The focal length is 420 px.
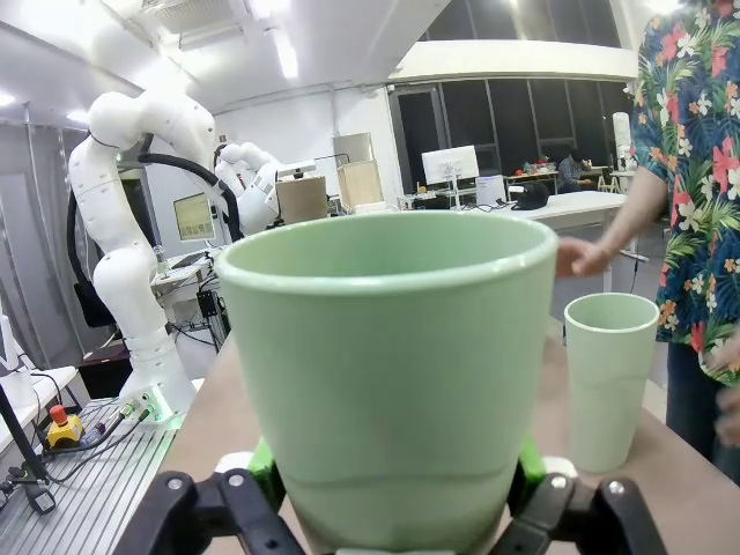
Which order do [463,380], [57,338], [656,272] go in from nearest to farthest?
[463,380] → [656,272] → [57,338]

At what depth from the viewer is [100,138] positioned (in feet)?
2.194

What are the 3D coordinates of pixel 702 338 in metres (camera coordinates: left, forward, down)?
(-0.527, 0.508, 0.072)

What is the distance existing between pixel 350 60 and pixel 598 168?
379.5 cm

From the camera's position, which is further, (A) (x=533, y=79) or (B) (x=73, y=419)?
(A) (x=533, y=79)

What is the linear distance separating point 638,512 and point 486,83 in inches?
241.05

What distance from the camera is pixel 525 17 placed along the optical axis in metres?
4.682

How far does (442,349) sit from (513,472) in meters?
0.054

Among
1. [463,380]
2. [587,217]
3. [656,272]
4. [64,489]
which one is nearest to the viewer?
[463,380]

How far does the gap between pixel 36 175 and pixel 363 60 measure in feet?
12.888

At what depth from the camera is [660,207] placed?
1.964 feet

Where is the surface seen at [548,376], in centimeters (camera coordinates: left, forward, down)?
(-24.5, 52.8, 11.5)

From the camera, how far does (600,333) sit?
0.287 metres

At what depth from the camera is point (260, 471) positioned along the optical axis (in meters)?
0.096

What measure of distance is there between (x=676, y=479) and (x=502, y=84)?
19.766 feet

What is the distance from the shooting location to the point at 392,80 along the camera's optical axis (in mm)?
5073

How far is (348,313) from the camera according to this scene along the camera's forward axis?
2.38 inches

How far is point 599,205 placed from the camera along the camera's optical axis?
181.7cm

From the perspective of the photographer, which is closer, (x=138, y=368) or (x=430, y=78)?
(x=138, y=368)

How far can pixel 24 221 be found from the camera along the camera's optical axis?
3.161 meters

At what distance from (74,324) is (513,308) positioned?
16.967ft

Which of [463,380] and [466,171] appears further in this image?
[466,171]

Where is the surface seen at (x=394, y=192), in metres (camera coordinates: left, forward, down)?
(-0.324, 5.550, -1.375)
